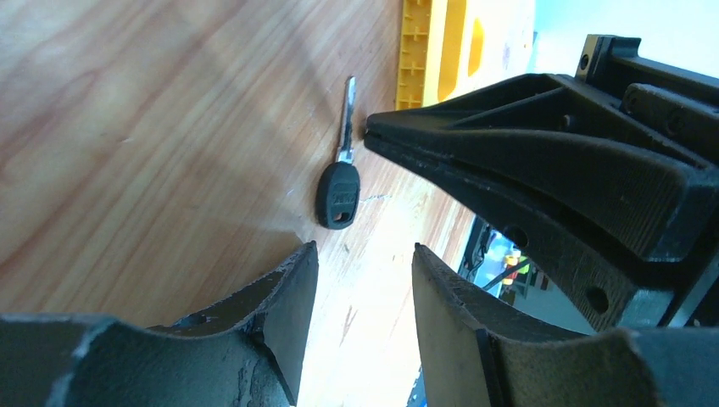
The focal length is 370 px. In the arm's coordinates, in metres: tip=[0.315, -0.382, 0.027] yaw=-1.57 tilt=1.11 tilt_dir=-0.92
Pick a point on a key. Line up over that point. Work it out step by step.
Key: pixel (337, 188)
Spot straight below the gripper: (362, 249)
Error right in the picture ≈ 0.003 m
Error up in the picture ≈ 0.023 m
Picture right, in the arm's axes = (cos(yaw), sin(yaw)) = (cos(-1.57), sin(-1.57)) = (0.001, -1.000)
Picture up, in the arm's axes = (-sin(yaw), cos(yaw)) = (1.000, 0.001)
Move = error right × picture right + error up × picture up = 0.003 × (0.001, -1.000) + 0.023 × (1.000, 0.001) = (0.023, -0.003) m
Target = tip + move = (0.315, -0.382) + (0.023, -0.003) = (0.338, -0.385) m
Length of the move = √(0.023² + (-0.003)²) = 0.023 m
Lined up to begin with (within 0.02 m)? 0.023 ≥ 0.02, so no
